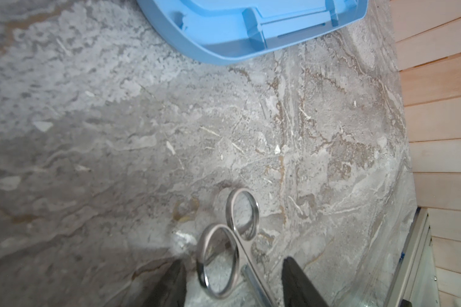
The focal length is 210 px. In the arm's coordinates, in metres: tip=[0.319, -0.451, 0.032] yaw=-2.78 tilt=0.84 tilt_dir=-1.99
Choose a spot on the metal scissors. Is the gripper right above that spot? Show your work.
Metal scissors: at (244, 262)
Going straight down, the gripper lands at: (209, 259)
Gap right in the picture ≈ 0.024 m
Gap up in the picture ≈ -0.008 m
Picture right, in the arm's axes = (cos(yaw), sin(yaw)) = (cos(-2.78), sin(-2.78)) = (-0.935, -0.354)
Picture up, in the arm's axes = (-sin(yaw), cos(yaw)) = (0.354, -0.935)
Move = gap right × picture right + gap up × picture up = 0.024 × (-0.935, -0.354) + (-0.008) × (0.354, -0.935) = (-0.025, -0.001) m
Target = tip + move = (0.319, -0.451) + (-0.025, -0.001) = (0.294, -0.452) m
Distance to move = √((-0.025)² + (-0.001)²) = 0.025 m
Lined up (within 0.02 m)? 0.025 ≥ 0.02, so no
